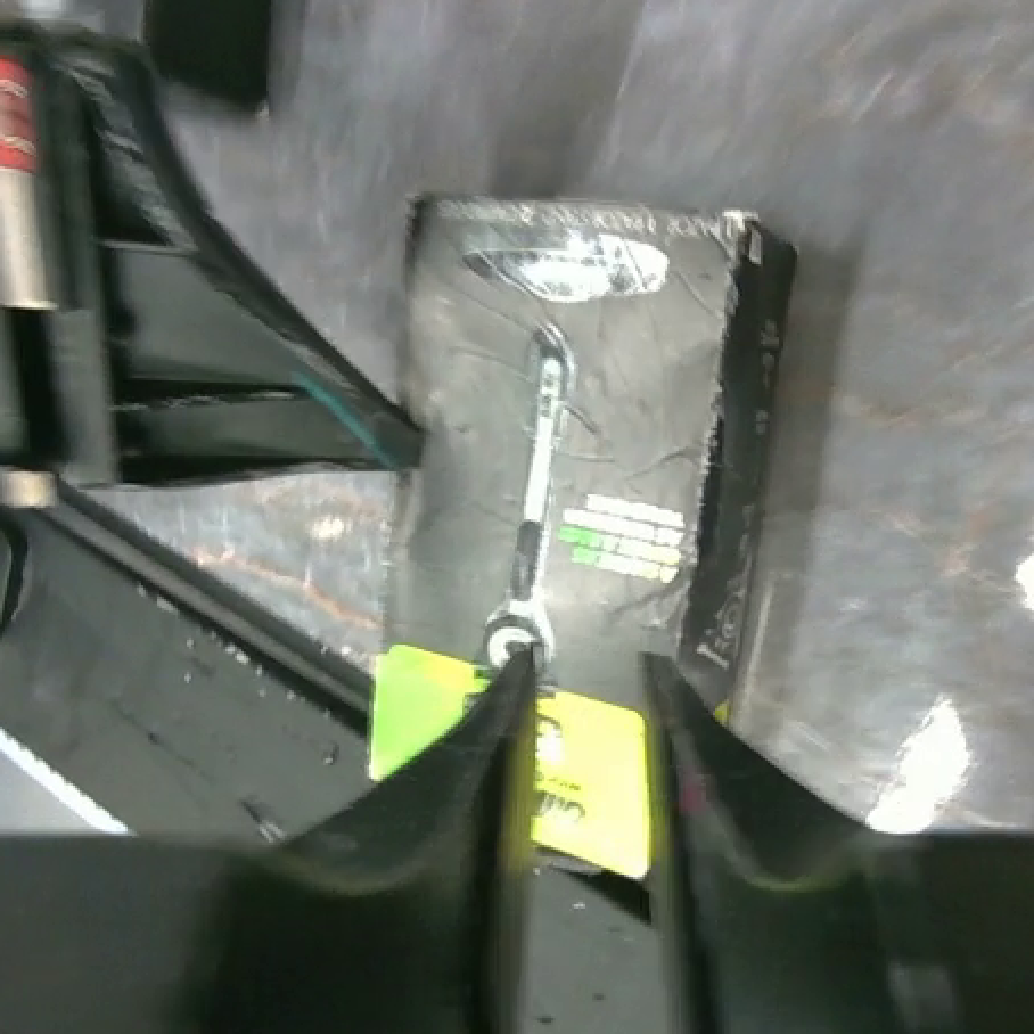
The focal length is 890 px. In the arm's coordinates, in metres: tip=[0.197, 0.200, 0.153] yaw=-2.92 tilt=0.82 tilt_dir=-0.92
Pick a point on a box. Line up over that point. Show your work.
Box: pixel (593, 354)
Spot straight below the gripper: (778, 559)
Error right in the image ≈ -0.038 m
Error up in the image ≈ 0.060 m
Image right, in the arm's axes = (cos(yaw), sin(yaw)) = (cos(-2.92), sin(-2.92)) = (-0.976, -0.220)
Image up, in the arm's axes = (-sin(yaw), cos(yaw)) = (0.220, -0.976)
Move = error right × image right + error up × image up = -0.038 × (-0.976, -0.220) + 0.060 × (0.220, -0.976) = (0.050, -0.050) m
New position = tip + move = (0.197, 0.200) + (0.050, -0.050) = (0.247, 0.150) m
Length of the move = √(0.050² + (-0.050)²) = 0.071 m
Lined up to begin with (within 0.02 m)? 0.071 ≥ 0.02, so no
